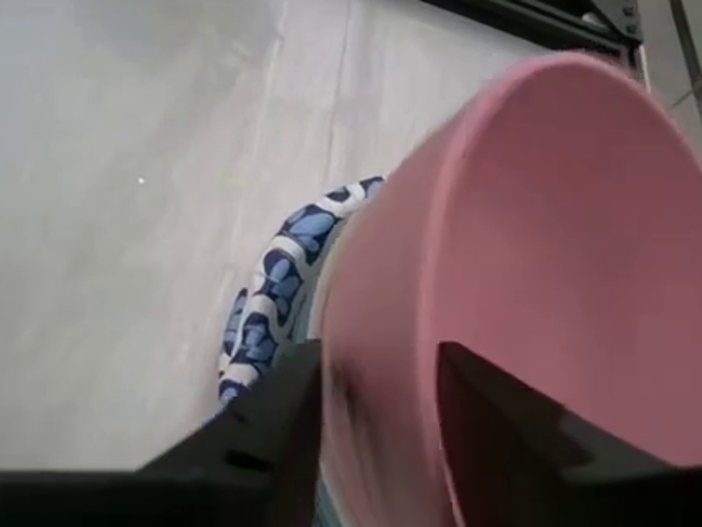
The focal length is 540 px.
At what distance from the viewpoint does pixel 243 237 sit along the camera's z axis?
26.5cm

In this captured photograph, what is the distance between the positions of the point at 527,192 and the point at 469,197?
0.026 meters

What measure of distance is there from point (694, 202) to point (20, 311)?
0.262 m

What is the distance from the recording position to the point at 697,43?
6.685 ft

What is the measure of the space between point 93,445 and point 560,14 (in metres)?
0.419

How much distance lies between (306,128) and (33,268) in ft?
0.525

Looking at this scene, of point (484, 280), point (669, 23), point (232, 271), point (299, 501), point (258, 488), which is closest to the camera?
point (258, 488)

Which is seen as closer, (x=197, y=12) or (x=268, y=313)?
(x=268, y=313)

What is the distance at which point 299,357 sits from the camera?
0.310ft

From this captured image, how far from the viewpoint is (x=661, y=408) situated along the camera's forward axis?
186 mm

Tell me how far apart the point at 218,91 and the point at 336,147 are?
7.3 cm

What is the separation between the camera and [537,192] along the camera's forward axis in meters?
0.186

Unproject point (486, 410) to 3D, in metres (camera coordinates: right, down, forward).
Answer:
(0.020, 0.021, 0.078)

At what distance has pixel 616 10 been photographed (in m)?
0.428

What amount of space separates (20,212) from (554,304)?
0.231 m

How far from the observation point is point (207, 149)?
11.05 inches

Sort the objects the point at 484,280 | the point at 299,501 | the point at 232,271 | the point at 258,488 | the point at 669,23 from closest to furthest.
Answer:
the point at 258,488 < the point at 299,501 < the point at 484,280 < the point at 232,271 < the point at 669,23

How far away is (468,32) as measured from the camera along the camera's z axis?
1.279ft

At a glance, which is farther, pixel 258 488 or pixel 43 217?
pixel 43 217

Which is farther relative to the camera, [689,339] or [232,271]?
[232,271]

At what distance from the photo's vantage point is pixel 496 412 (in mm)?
75

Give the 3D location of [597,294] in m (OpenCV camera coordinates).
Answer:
(0.091, 0.012, 0.201)

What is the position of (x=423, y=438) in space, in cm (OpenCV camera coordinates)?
(1.2, 3.0, 9.2)
